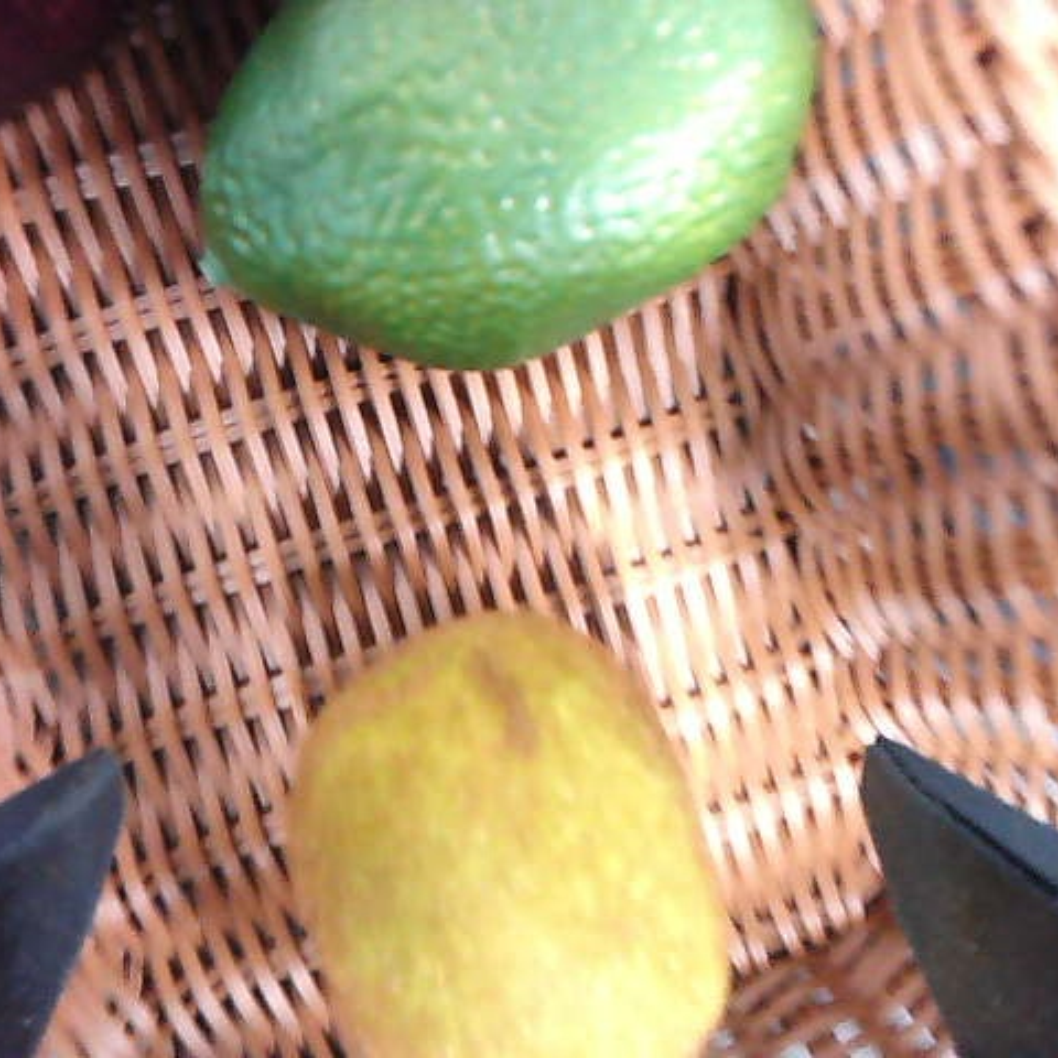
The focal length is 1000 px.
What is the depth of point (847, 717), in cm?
17.9
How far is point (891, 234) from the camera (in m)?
0.138
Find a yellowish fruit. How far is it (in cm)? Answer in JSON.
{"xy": [503, 847], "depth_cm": 12.6}
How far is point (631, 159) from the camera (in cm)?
12.3
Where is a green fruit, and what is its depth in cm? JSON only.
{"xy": [503, 179], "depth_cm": 12.3}
